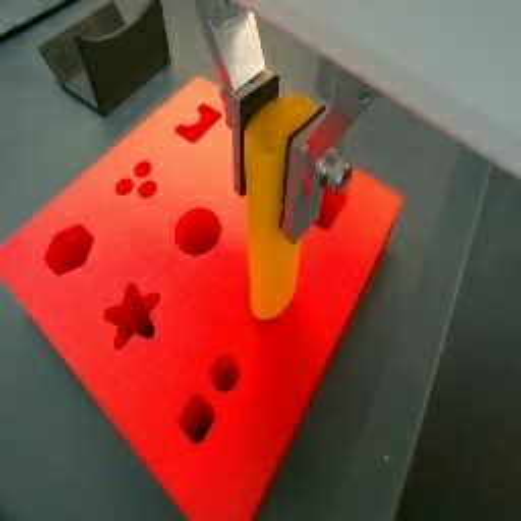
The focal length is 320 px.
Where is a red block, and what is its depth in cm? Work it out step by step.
Position in the image: (151, 314)
Opposite edges: (45, 210), (323, 372)
Apparent size = sqrt((323 - 45)^2 + (372 - 210)^2) = 322 px
True size ≈ 23.2 cm
Distance from the camera = focal length * true size / apparent size = 320 * 23.2 / 322 = 23.1 cm
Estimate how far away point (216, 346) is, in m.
0.202
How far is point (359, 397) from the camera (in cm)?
23.6
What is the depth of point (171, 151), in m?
0.284
